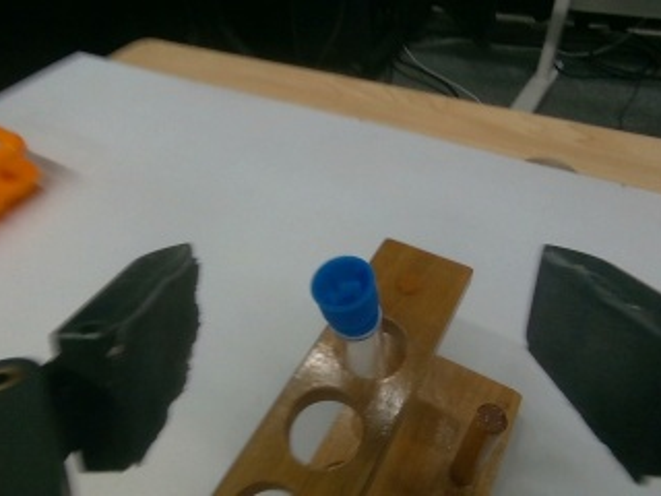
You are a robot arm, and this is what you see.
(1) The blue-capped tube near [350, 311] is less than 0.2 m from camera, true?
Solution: yes
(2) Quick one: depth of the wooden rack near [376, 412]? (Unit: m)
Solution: 0.130
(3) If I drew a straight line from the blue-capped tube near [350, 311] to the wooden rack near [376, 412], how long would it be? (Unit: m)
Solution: 0.041
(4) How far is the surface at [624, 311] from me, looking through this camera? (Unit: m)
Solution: 0.069
